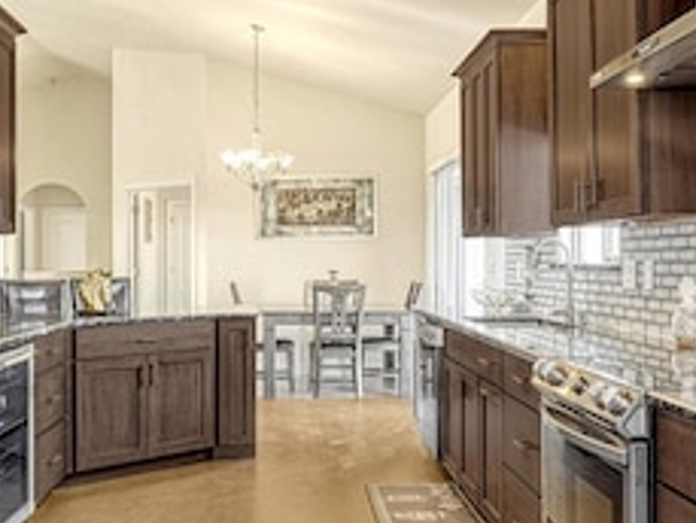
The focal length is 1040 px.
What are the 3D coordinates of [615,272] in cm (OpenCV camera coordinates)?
(120, 5, 477)

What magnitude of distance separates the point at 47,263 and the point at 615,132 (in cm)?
1056

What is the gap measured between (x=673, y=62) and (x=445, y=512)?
9.11 ft

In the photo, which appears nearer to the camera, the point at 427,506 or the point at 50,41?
the point at 427,506

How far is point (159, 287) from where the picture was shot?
417 inches

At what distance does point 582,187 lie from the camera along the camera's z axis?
408cm

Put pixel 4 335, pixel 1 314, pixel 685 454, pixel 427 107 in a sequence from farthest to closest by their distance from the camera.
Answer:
pixel 427 107
pixel 1 314
pixel 4 335
pixel 685 454

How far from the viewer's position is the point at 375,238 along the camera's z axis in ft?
36.5

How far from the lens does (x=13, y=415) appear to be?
14.8 ft

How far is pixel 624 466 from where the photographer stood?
258 centimetres

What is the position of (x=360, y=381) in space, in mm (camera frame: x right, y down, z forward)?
(94, 1063, 9229)

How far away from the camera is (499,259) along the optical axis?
24.3ft

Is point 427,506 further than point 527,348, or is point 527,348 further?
point 427,506

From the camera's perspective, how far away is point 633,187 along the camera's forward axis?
354 centimetres

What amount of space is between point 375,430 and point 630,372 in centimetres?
456

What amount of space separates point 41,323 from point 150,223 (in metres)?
5.02

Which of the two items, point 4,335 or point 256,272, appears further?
point 256,272

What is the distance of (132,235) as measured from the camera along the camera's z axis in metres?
10.4

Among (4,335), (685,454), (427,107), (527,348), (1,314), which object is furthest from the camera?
(427,107)

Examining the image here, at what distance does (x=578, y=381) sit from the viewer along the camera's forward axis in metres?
2.94

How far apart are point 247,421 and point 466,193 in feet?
6.42

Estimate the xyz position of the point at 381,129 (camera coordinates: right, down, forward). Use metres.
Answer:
(0.34, -1.41, 11.13)

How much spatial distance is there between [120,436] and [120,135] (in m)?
5.23
